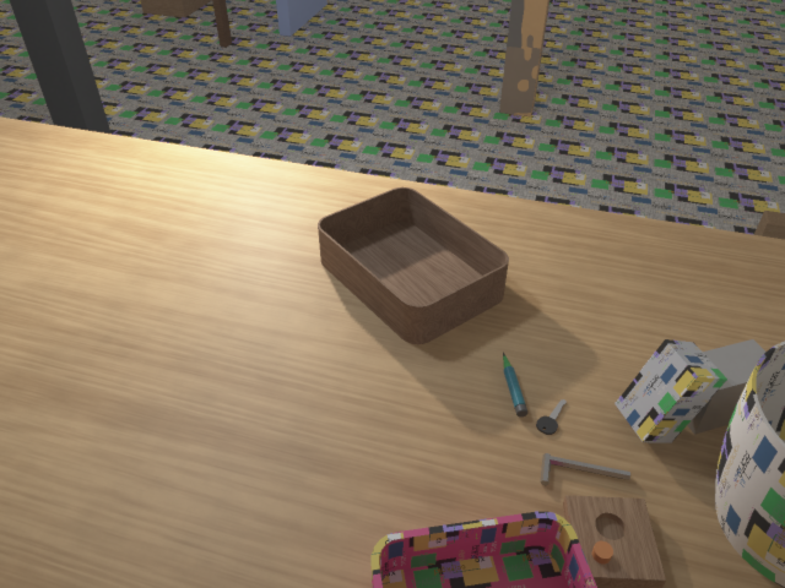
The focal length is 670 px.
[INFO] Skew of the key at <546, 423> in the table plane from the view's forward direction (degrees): 37 deg
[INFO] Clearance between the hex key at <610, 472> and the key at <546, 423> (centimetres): 2.9 cm
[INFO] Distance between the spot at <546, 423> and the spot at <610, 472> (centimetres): 8.1 cm
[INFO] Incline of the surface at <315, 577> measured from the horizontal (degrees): 0 deg
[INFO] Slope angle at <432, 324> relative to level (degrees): 90 deg
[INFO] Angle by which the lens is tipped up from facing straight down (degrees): 49 deg
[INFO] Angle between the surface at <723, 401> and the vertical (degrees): 0 deg
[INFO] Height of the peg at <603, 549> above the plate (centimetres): 0.9 cm
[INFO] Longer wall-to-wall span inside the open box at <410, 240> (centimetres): 21.7 cm
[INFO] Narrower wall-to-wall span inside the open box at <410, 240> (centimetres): 15.5 cm
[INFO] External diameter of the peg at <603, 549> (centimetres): 1.6 cm
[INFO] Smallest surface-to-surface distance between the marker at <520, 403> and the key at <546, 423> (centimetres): 1.2 cm
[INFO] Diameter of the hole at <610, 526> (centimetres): 2.7 cm
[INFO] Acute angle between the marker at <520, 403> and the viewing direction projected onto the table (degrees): 6 deg
